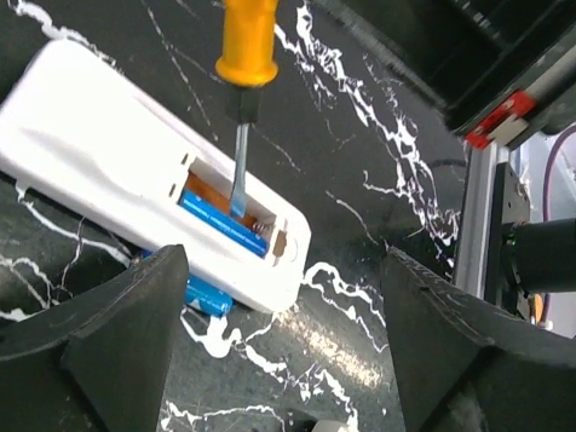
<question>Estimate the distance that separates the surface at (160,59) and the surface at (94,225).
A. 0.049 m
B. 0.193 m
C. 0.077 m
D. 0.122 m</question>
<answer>C. 0.077 m</answer>
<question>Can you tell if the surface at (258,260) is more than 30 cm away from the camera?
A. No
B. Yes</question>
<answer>A. No</answer>
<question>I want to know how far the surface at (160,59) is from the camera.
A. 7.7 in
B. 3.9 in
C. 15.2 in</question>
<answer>A. 7.7 in</answer>
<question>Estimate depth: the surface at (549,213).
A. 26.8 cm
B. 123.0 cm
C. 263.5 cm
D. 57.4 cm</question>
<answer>D. 57.4 cm</answer>
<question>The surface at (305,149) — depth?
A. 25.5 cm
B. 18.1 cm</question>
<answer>A. 25.5 cm</answer>
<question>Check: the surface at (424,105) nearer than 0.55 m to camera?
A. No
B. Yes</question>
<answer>B. Yes</answer>
